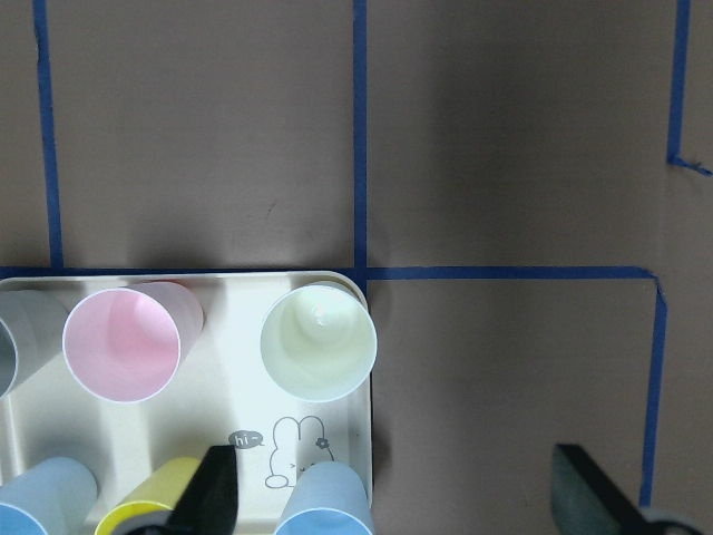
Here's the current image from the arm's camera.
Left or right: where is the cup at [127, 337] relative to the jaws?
left
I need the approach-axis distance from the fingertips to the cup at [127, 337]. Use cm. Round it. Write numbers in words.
twenty-one centimetres
